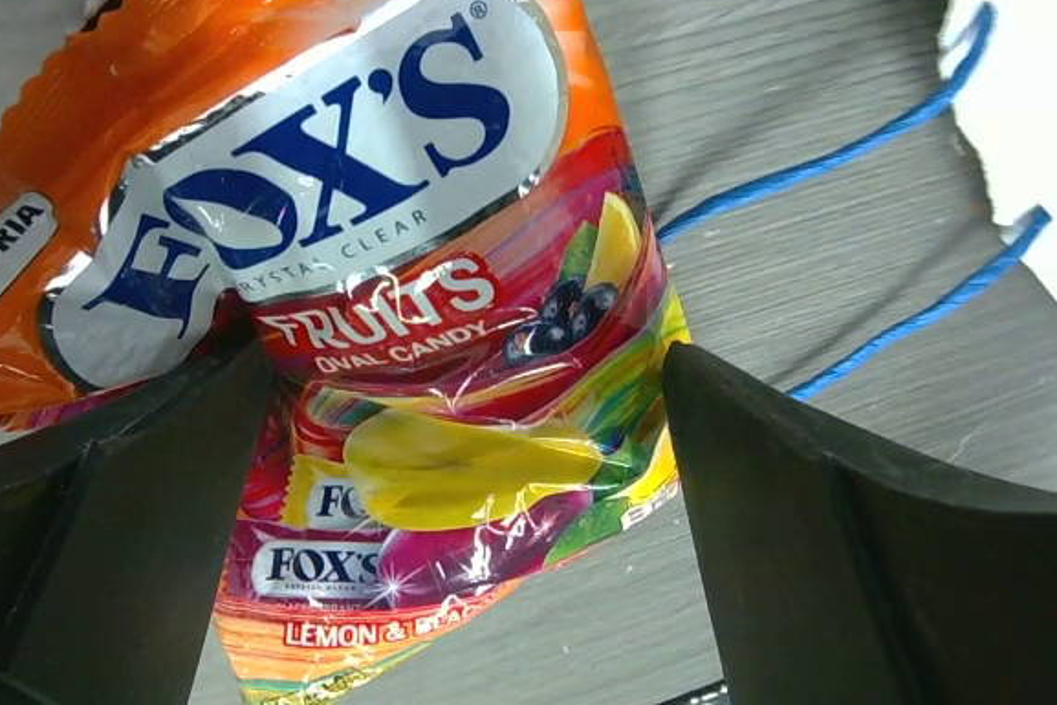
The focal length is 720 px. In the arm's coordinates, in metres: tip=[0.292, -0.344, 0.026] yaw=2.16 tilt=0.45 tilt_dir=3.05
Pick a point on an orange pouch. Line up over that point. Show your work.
Orange pouch: at (306, 138)
Where the gripper would land: (460, 350)
Error right in the picture ≈ -0.028 m
Error up in the picture ≈ 0.056 m
Picture right, in the arm's axes = (cos(yaw), sin(yaw)) = (cos(2.16), sin(2.16)) = (-0.556, 0.831)
Picture up, in the arm's axes = (-sin(yaw), cos(yaw)) = (-0.831, -0.556)
Move = error right × picture right + error up × picture up = -0.028 × (-0.556, 0.831) + 0.056 × (-0.831, -0.556) = (-0.031, -0.054) m
Target = tip + move = (0.292, -0.344) + (-0.031, -0.054) = (0.261, -0.398) m
Distance to move = √((-0.031)² + (-0.054)²) = 0.062 m
Lined up already (within 0.02 m)? 0.062 ≥ 0.02, so no
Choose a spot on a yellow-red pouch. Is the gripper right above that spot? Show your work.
Yellow-red pouch: at (435, 559)
Where the gripper would land: (460, 350)
Error right in the picture ≈ -0.015 m
Error up in the picture ≈ -0.024 m
Picture right, in the arm's axes = (cos(yaw), sin(yaw)) = (cos(2.16), sin(2.16)) = (-0.556, 0.831)
Picture up, in the arm's axes = (-sin(yaw), cos(yaw)) = (-0.831, -0.556)
Move = error right × picture right + error up × picture up = -0.015 × (-0.556, 0.831) + (-0.024) × (-0.831, -0.556) = (0.028, 0.001) m
Target = tip + move = (0.292, -0.344) + (0.028, 0.001) = (0.320, -0.343) m
Distance to move = √(0.028² + 0.001²) = 0.028 m
Lined up (within 0.02 m)? 0.028 ≥ 0.02, so no
